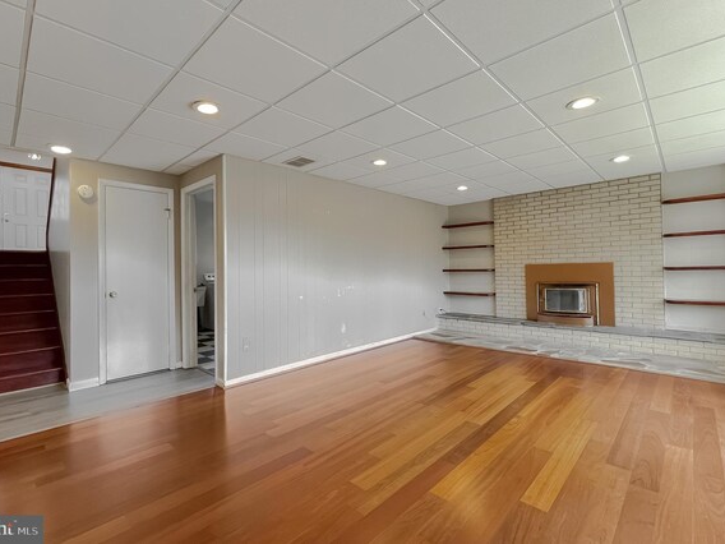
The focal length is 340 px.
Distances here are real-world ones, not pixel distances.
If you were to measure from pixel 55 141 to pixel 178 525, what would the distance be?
3.50 meters

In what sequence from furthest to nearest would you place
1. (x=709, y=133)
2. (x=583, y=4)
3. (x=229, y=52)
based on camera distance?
(x=709, y=133) → (x=229, y=52) → (x=583, y=4)

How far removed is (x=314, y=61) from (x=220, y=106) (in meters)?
0.96

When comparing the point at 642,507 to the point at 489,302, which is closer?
the point at 642,507

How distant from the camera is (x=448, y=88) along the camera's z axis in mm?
2421

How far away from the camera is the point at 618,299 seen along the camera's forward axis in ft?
17.1

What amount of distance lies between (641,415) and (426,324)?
12.8 ft

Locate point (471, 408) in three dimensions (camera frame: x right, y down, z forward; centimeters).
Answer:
(98, 122, 304)

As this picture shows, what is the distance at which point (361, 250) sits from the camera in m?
5.29

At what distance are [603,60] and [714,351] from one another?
13.8 ft

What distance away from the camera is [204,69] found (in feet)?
6.96

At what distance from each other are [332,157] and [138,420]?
3.16 meters

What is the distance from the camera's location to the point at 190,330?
4.47 meters

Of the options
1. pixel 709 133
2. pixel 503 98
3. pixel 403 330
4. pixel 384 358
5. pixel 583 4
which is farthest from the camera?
pixel 403 330

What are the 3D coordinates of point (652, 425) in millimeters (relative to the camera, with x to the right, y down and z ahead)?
(2260, 1196, 2635)

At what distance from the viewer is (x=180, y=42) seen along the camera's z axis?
1.86 meters

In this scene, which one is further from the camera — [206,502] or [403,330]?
[403,330]

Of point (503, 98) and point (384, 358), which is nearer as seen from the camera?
point (503, 98)

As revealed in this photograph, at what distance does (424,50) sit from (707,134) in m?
3.34

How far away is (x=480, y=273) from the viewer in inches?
266

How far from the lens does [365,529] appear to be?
1637 mm

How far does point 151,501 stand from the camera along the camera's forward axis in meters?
1.85

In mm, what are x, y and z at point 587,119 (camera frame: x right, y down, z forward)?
(1970, -1331, 2964)
